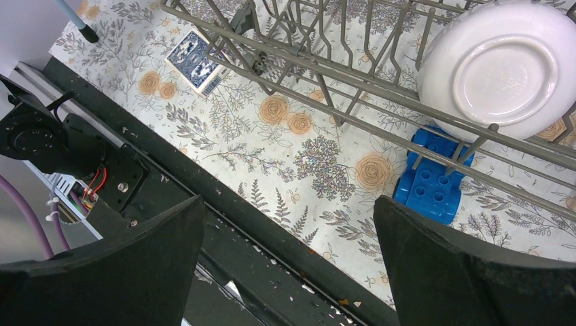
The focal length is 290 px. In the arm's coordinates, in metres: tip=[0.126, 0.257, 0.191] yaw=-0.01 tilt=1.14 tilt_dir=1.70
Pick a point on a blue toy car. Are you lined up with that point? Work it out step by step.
Blue toy car: pixel (426, 190)
Where the gripper would land if lowered straight down: (343, 222)
Gap right in the picture ≈ 0.083 m
Gap up in the picture ≈ 0.025 m
Picture right, in the arm's axes = (cos(yaw), sin(yaw)) = (cos(-0.01), sin(-0.01)) = (1.000, -0.010)
Picture up, in the arm's axes = (-sin(yaw), cos(yaw)) = (0.010, 1.000)
Move = gap right × picture right + gap up × picture up = 0.083 × (1.000, -0.010) + 0.025 × (0.010, 1.000) = (0.083, 0.024) m
Target = tip + move = (0.126, 0.257) + (0.083, 0.024) = (0.209, 0.281) m
Length of the move = √(0.083² + 0.024²) = 0.086 m
Lined up (within 0.02 m)? 0.086 ≥ 0.02, so no
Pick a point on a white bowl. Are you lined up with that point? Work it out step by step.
White bowl: pixel (496, 78)
Where the gripper would land if lowered straight down: (343, 222)
Gap right in the picture ≈ 0.126 m
Gap up in the picture ≈ 0.087 m
Picture right, in the arm's axes = (cos(yaw), sin(yaw)) = (cos(-0.01), sin(-0.01)) = (1.000, -0.010)
Picture up, in the arm's axes = (-sin(yaw), cos(yaw)) = (0.010, 1.000)
Move = gap right × picture right + gap up × picture up = 0.126 × (1.000, -0.010) + 0.087 × (0.010, 1.000) = (0.127, 0.086) m
Target = tip + move = (0.126, 0.257) + (0.127, 0.086) = (0.253, 0.343) m
Length of the move = √(0.127² + 0.086²) = 0.153 m
Lined up (within 0.02 m)? 0.153 ≥ 0.02, so no
